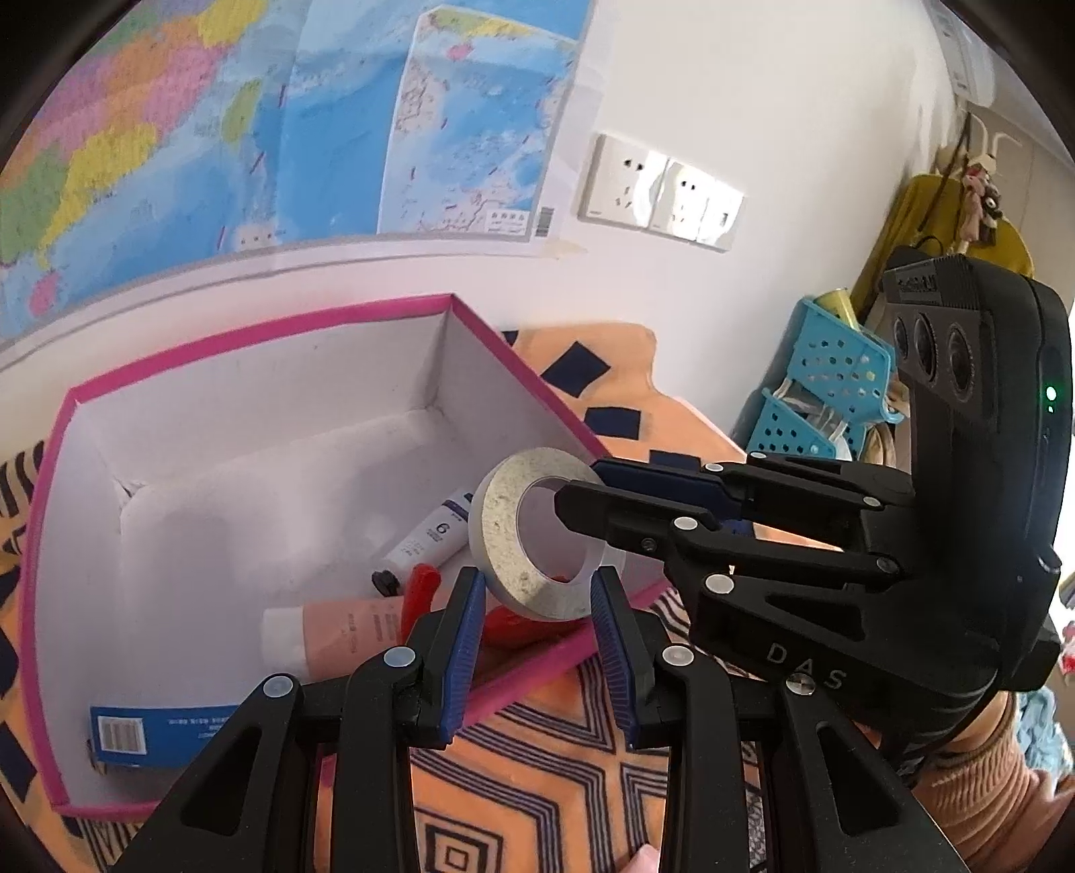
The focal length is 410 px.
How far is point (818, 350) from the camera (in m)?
0.646
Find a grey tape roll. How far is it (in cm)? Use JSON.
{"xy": [521, 586], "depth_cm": 12.0}
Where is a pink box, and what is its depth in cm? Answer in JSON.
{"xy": [218, 480], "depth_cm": 23.4}
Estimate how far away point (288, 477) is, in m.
0.257
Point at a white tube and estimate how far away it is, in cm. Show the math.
Pixel: (438, 538)
Opposite edges: (414, 529), (443, 562)
Size in the image = sqrt((443 - 414)^2 + (562 - 529)^2) = 44 px
Actual size: about 2.6 cm
Distance from the camera = focal length * actual size / size in the image = 410 * 2.6 / 44 = 24.2 cm
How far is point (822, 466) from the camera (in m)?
0.133
